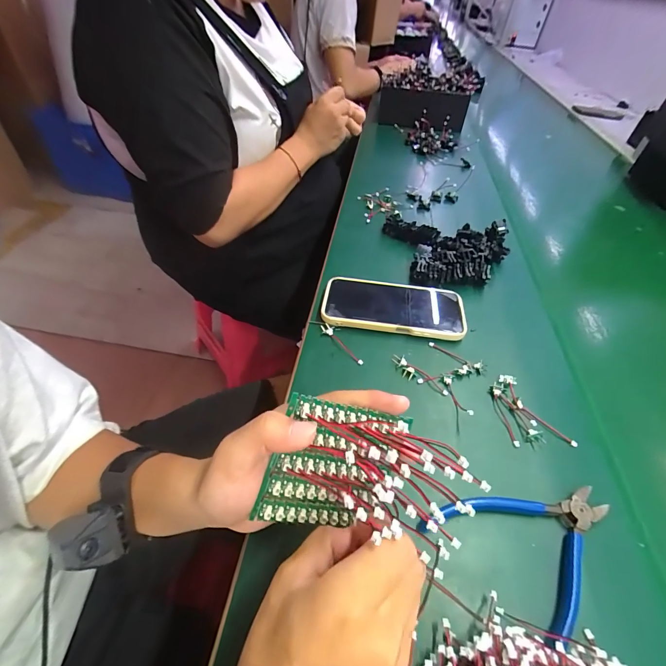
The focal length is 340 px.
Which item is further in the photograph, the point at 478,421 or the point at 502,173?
the point at 502,173

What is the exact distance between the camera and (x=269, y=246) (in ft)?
2.146

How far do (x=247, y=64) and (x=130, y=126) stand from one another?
7.69 inches

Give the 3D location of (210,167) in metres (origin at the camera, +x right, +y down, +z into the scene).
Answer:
(-0.175, -0.237, 0.490)

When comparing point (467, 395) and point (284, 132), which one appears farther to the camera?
point (284, 132)

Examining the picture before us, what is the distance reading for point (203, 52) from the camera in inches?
17.84

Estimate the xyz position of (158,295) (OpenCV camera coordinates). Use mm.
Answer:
(-749, -160, 1469)

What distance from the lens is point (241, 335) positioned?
3.512 feet

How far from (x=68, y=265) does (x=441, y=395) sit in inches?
73.61

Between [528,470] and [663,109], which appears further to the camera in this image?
[663,109]

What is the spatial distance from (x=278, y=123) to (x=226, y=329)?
653mm

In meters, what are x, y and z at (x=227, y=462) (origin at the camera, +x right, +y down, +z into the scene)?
(-0.058, 0.071, 0.186)

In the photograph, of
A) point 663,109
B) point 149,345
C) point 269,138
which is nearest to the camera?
point 269,138

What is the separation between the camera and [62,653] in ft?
0.989

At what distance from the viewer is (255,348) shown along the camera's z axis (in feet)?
3.539

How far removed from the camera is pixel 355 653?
0.143 meters

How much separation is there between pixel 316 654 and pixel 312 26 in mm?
1258

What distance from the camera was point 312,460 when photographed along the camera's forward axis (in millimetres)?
210

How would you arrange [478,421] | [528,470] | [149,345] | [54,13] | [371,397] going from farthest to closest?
[54,13] → [149,345] → [478,421] → [528,470] → [371,397]

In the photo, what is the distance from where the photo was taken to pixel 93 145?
1.763m

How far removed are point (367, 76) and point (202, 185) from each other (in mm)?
864

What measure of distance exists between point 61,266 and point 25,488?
1695mm

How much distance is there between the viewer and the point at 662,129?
0.765 meters
